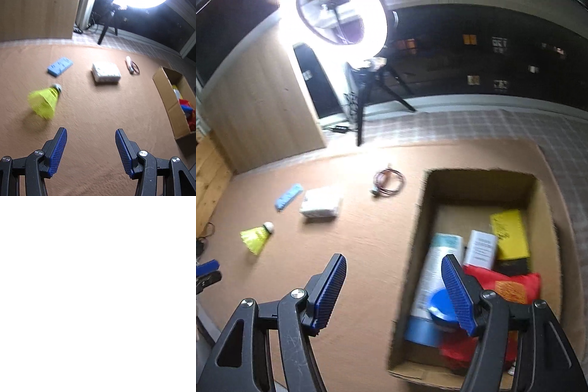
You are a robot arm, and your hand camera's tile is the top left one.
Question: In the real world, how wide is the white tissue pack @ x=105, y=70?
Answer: about 0.080 m

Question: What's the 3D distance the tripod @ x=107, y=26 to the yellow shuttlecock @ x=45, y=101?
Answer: about 0.402 m

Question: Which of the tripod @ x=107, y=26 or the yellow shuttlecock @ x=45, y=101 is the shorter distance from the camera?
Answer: the yellow shuttlecock

